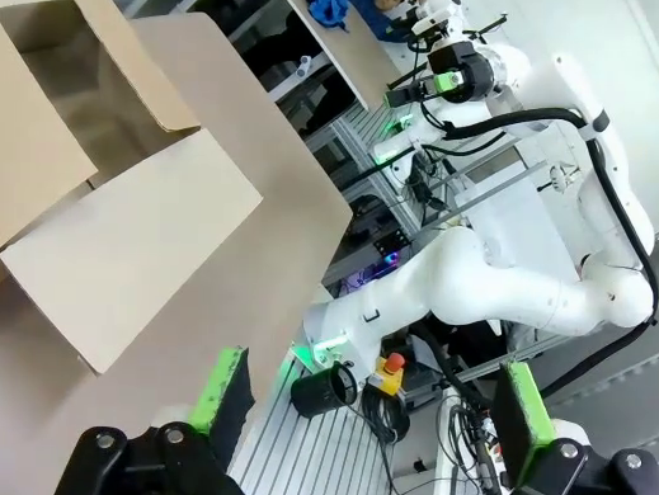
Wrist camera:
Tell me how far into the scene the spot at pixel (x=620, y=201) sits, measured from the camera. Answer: About 0.67 m.
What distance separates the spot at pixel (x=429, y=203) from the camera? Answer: About 2.20 m.
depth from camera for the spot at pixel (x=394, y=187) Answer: About 1.93 m.
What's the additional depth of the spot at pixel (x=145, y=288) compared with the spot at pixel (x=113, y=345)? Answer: About 0.06 m.
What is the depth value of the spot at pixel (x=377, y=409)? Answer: About 1.02 m.
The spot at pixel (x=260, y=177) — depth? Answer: About 0.84 m.
